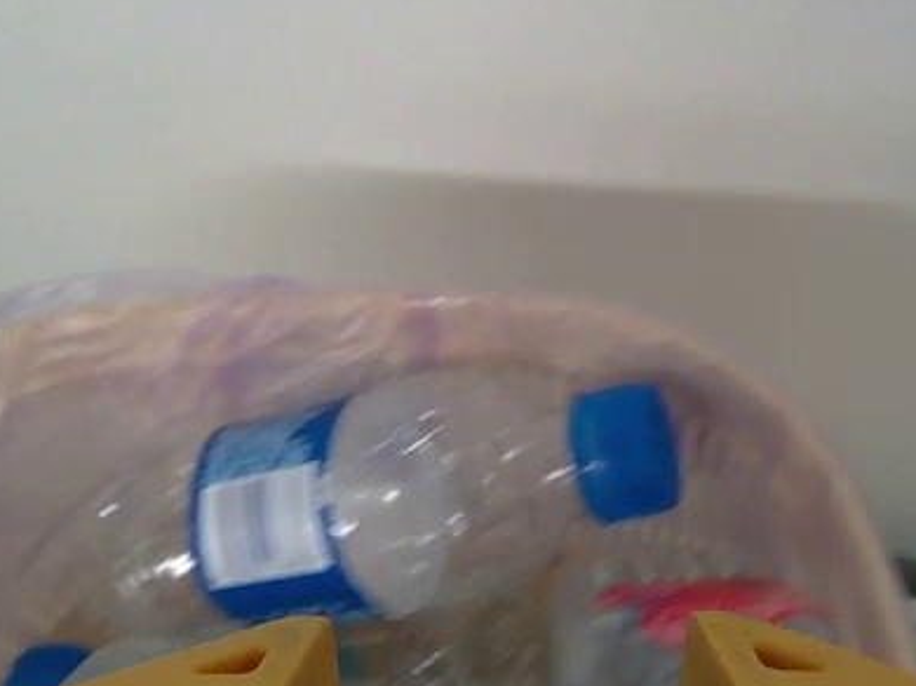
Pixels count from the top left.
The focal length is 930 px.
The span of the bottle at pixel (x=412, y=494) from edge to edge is 0.055 m.
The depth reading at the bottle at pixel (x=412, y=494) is 0.220 m.
